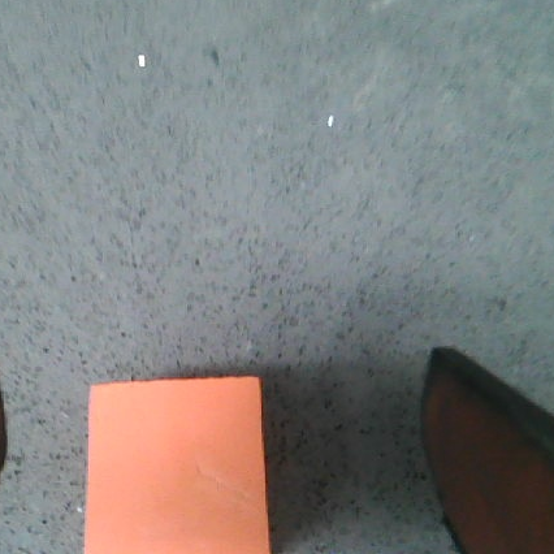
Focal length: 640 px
<question>Tell me if the tool tip is pointed at the orange cube with no more than 1 inch of miss.</question>
<answer>No</answer>
<question>Along the gripper's forward direction, how far do the fingertips have left to the orange cube (inches)?</question>
<answer>~3.0 inches</answer>
